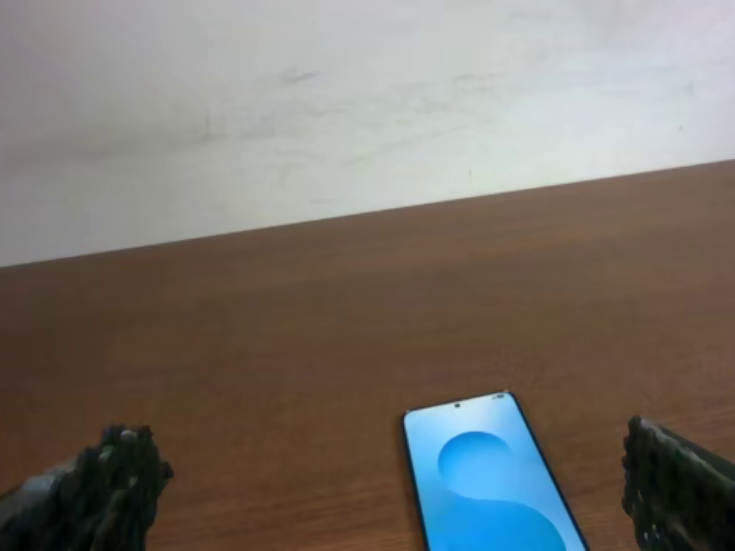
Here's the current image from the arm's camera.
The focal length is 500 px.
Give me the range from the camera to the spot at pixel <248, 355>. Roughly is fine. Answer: Estimated at 41 cm.
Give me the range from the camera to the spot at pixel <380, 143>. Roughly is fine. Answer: Estimated at 58 cm.
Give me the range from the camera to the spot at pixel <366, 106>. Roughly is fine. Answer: Estimated at 56 cm.
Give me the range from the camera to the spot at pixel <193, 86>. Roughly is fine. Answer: Estimated at 55 cm.
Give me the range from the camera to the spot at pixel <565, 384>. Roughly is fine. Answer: Estimated at 33 cm.
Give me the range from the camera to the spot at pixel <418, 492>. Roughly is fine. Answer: Estimated at 27 cm.
